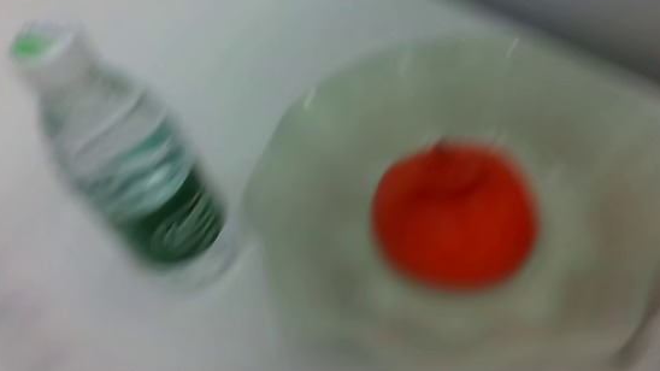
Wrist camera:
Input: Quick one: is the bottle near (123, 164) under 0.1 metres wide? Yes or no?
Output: yes
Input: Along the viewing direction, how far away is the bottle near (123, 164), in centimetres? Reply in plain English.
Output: The distance from the camera to the bottle near (123, 164) is 33.9 centimetres.
